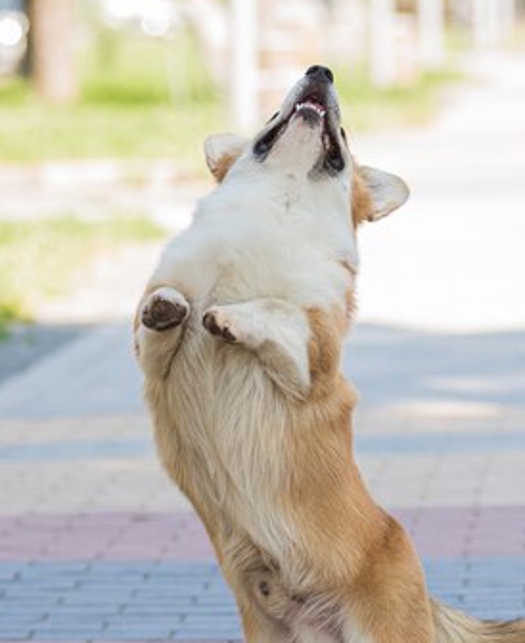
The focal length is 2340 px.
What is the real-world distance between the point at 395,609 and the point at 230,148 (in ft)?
3.21

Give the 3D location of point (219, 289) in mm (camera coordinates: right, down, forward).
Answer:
(-80, -58, 4328)

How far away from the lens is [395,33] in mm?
35568

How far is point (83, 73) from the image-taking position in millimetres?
41726

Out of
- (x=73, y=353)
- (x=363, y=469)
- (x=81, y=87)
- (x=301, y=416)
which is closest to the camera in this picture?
(x=301, y=416)

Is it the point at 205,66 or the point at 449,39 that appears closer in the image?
the point at 205,66

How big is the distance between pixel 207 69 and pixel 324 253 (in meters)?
29.8

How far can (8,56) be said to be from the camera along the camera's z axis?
50.7 m

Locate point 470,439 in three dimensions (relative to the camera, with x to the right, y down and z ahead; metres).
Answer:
(0.80, 0.45, 8.99)

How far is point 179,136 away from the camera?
23.7 meters

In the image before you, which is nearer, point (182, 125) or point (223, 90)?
point (182, 125)

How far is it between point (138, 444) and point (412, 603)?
466cm

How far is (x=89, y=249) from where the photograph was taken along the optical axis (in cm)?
1501

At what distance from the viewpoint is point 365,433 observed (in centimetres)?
918

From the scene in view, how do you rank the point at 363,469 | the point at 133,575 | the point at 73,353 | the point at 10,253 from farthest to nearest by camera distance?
1. the point at 10,253
2. the point at 73,353
3. the point at 363,469
4. the point at 133,575

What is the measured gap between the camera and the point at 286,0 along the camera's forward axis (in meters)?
47.3

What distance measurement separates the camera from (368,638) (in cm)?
436

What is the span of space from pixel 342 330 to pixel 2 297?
9008mm

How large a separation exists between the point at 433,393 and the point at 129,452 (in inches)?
66.6

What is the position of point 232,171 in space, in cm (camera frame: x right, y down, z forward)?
(-6, -29, 455)

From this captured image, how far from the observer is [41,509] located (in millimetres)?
7896

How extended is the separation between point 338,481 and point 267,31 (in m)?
25.6

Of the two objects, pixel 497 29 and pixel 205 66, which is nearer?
pixel 205 66
